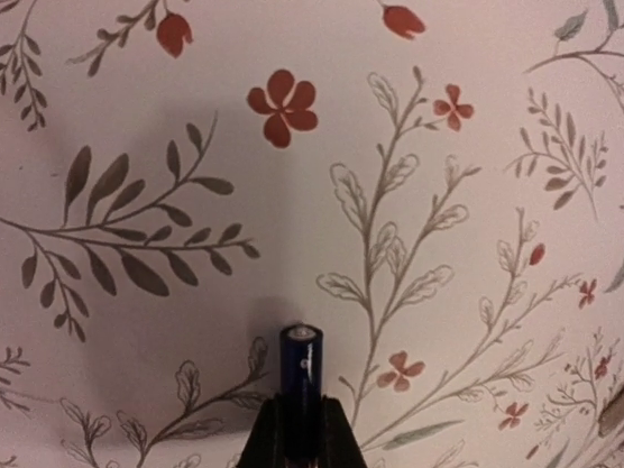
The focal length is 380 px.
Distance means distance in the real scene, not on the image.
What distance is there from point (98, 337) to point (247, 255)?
0.044 m

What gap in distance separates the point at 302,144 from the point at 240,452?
0.088 metres

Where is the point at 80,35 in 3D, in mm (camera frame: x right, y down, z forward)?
(-54, -46, 69)

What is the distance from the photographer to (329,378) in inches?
3.93

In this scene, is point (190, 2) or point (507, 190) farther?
point (507, 190)

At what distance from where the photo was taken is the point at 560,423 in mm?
135

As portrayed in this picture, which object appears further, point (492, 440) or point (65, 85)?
point (492, 440)

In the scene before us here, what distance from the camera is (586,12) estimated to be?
0.329ft

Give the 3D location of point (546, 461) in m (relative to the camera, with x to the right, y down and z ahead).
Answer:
(0.113, 0.111, 0.139)

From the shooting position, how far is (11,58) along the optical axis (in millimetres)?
66

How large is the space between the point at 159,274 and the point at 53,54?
5.9 cm

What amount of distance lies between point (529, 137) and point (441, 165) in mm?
34

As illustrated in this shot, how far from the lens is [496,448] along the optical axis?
0.125 m

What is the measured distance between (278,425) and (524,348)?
90mm

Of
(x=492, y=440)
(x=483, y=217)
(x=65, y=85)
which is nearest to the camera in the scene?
(x=65, y=85)

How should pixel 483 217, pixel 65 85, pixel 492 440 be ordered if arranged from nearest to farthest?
1. pixel 65 85
2. pixel 483 217
3. pixel 492 440

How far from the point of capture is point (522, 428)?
127mm

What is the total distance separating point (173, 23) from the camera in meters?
0.074

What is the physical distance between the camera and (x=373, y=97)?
88 mm

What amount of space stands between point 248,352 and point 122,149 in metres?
0.058

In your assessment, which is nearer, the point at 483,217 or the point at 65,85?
the point at 65,85

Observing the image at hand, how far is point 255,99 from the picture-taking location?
8.2cm

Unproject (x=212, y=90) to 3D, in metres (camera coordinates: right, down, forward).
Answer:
(-0.022, -0.032, 0.080)
